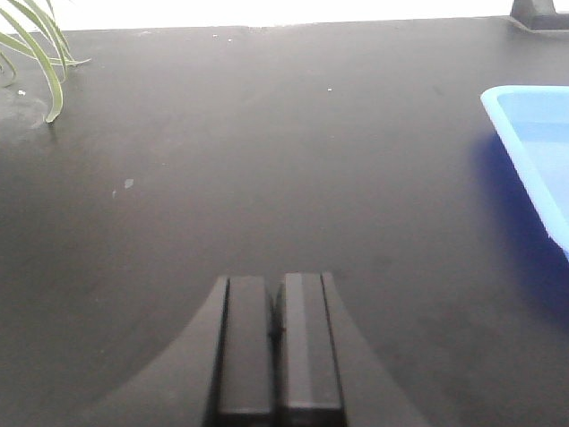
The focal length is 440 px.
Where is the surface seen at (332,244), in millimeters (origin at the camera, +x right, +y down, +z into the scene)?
(35, 23, 321)

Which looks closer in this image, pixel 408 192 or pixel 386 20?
pixel 408 192

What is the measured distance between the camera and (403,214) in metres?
0.34

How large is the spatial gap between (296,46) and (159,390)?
657mm

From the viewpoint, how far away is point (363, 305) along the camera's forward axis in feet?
0.91

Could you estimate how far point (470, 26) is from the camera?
70.4 cm

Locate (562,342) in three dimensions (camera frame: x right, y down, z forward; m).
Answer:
(0.155, 0.072, 0.254)

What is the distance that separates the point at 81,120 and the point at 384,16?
53.6cm

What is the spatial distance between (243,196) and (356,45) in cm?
40.2

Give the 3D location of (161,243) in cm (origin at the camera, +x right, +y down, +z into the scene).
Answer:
(-9.1, 2.3, 32.8)

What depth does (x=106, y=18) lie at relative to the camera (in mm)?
770

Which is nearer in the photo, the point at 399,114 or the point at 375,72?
the point at 399,114

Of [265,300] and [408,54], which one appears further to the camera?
[408,54]

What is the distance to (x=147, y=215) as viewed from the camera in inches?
14.01

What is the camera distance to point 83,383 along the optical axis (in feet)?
0.80

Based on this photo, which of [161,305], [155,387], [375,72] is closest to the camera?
[155,387]

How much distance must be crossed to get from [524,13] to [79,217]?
713mm

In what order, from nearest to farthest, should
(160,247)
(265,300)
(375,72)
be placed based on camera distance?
(265,300)
(160,247)
(375,72)

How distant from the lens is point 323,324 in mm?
94

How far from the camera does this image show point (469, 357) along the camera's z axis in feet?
0.82

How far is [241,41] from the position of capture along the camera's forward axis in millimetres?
692

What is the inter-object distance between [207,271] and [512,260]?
0.21 m

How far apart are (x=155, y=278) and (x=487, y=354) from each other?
0.21 m
